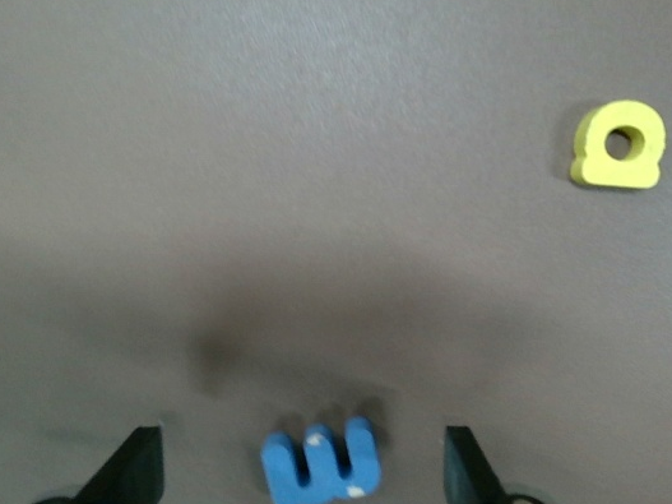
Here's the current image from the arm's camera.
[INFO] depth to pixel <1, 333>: 159 mm.
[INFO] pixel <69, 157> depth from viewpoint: 151 mm.
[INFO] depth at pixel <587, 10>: 146 mm.
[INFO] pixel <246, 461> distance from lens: 167 mm.
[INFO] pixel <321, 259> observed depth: 157 mm.
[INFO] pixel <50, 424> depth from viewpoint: 164 mm.
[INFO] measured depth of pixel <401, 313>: 159 mm.
